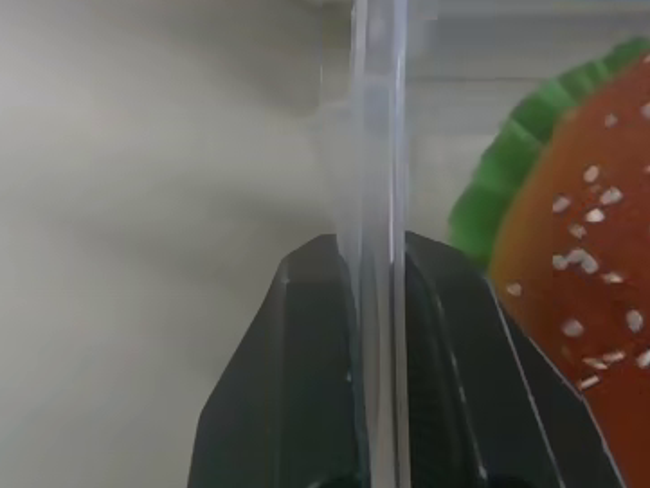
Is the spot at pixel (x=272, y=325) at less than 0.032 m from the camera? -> No.
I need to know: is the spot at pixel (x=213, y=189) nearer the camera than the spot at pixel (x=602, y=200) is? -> No.
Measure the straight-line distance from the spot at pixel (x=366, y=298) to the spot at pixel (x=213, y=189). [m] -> 0.103
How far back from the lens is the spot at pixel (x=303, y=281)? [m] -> 0.079
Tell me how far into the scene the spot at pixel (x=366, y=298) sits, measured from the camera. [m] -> 0.091
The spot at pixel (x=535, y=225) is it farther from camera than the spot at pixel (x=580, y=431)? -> Yes.
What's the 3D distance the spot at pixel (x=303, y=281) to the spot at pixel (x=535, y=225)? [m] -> 0.041
